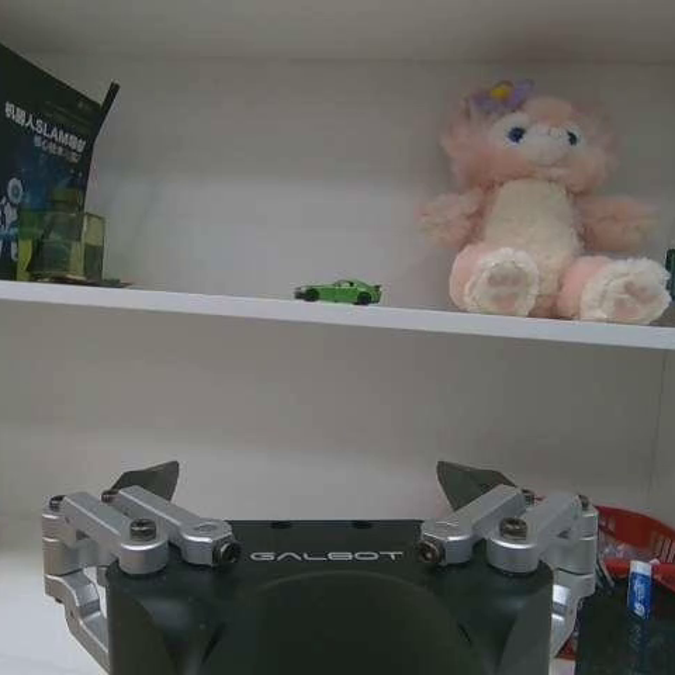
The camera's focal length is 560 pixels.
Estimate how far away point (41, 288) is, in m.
0.534
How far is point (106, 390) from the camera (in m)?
0.789
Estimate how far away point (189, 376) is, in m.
0.771
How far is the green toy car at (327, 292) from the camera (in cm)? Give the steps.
Actual span: about 8.3 cm
Endpoints: (294, 292), (381, 292)
Span in pixels = 381 - 294 = 87 px
Depth = focal length * actual span / span in pixels = 560 * 8.3 / 87 = 53.4 cm
